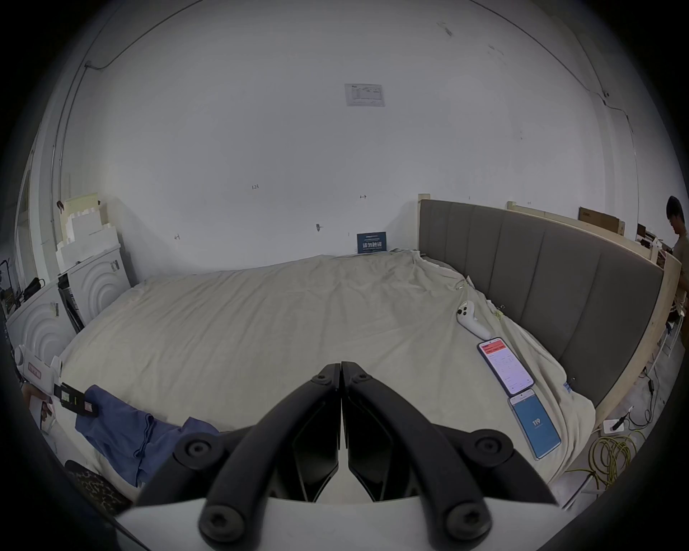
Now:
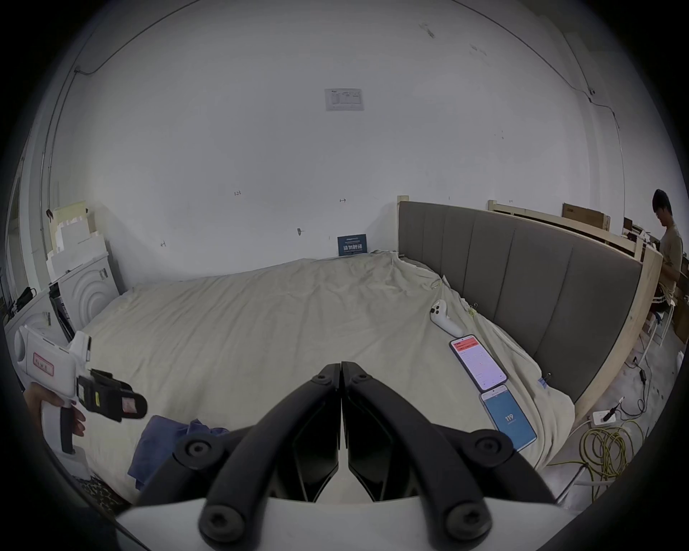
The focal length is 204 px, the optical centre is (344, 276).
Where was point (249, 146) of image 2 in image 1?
[268, 139]
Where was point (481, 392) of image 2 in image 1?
[510, 396]
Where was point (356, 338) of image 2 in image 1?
[382, 338]
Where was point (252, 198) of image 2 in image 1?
[270, 192]
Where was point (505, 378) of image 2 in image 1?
[532, 382]
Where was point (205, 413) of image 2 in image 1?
[221, 412]
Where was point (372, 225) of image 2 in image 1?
[392, 223]
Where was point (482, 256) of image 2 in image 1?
[510, 257]
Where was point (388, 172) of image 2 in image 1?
[410, 169]
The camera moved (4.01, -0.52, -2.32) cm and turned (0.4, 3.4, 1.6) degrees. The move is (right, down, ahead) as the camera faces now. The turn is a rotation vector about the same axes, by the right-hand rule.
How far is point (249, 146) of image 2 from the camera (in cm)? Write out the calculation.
Same point in image 1: (268, 139)
Lens distortion: too large to triangulate
Estimated depth ≈ 92.6 cm
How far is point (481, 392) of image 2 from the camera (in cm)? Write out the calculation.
Same point in image 1: (510, 396)
Lens distortion: too large to triangulate
Estimated depth ≈ 30.7 cm
